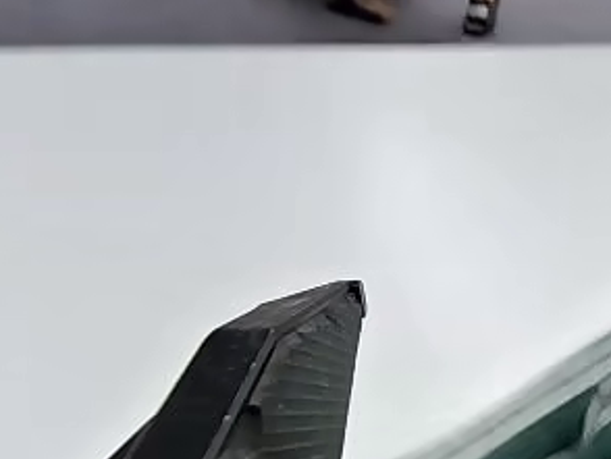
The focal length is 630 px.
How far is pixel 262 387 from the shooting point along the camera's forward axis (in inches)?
2.71

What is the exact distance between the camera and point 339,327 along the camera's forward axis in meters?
0.094

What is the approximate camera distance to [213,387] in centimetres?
6.9

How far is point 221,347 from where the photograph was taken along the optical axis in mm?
75

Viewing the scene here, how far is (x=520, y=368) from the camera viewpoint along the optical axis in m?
0.236
